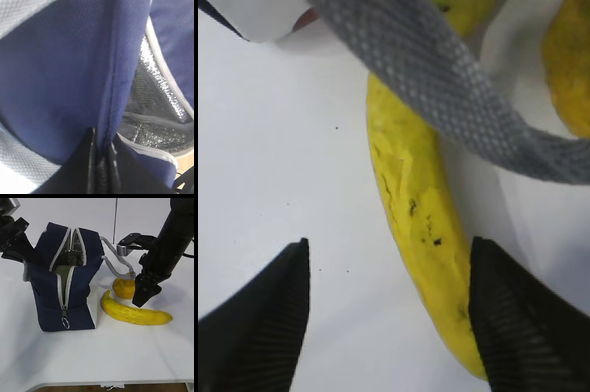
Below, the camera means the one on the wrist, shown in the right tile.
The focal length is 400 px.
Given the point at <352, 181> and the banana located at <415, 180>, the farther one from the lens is the point at <352, 181>.
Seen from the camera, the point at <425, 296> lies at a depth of 171 millimeters.
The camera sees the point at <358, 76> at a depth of 215 millimeters.
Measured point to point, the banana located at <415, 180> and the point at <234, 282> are 153 millimeters apart.
